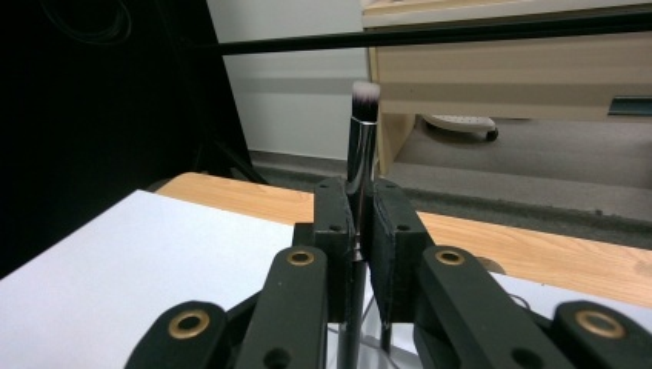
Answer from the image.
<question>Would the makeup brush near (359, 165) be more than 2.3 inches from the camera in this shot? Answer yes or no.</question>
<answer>Yes</answer>
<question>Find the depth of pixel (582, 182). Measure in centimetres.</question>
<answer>Around 136.1 centimetres</answer>
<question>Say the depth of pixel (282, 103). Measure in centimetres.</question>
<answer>Around 162.7 centimetres</answer>
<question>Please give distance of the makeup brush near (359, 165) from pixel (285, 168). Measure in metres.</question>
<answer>Around 1.773 metres</answer>
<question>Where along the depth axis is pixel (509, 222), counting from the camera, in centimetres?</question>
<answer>Around 124.6 centimetres</answer>
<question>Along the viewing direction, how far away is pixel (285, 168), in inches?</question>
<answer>Around 72.7 inches</answer>
